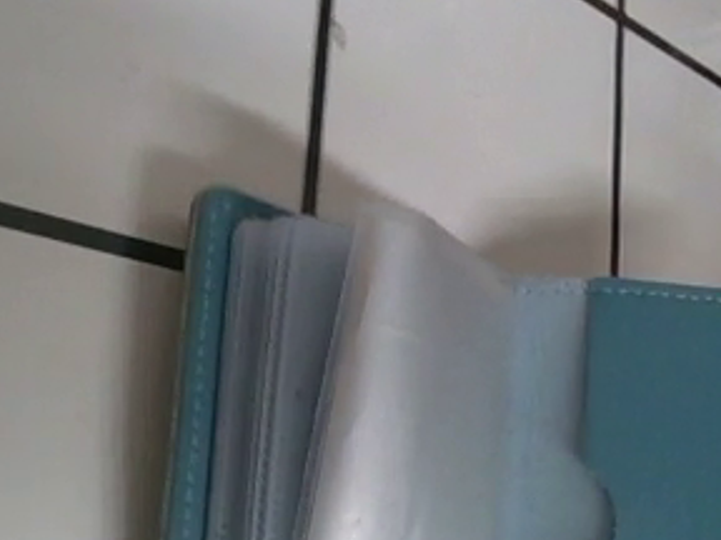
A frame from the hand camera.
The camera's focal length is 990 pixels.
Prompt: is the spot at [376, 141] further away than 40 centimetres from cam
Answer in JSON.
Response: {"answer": false}

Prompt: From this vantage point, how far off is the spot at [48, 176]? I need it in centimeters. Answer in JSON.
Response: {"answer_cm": 16.6}

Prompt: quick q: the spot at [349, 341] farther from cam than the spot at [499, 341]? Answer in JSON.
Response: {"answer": false}

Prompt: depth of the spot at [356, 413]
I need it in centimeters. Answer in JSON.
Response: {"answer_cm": 16.7}

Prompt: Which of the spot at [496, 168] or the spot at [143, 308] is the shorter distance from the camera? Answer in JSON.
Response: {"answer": "spot at [143, 308]"}

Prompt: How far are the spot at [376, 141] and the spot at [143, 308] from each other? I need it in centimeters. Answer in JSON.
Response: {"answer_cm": 6.8}

